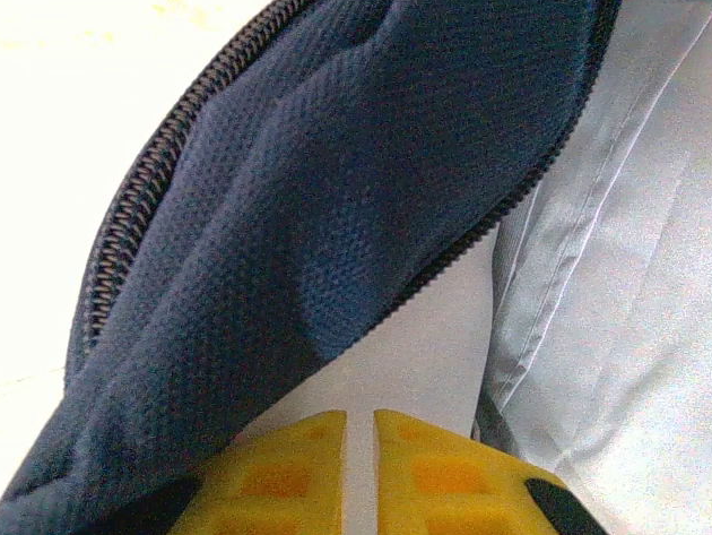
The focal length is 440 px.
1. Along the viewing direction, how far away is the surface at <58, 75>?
Looks like 30.6 centimetres.
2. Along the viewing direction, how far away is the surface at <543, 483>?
Looks like 6.3 centimetres.
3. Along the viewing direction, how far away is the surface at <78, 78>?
Looks like 31.2 centimetres.
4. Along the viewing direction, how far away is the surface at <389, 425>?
Looks like 8.1 centimetres.
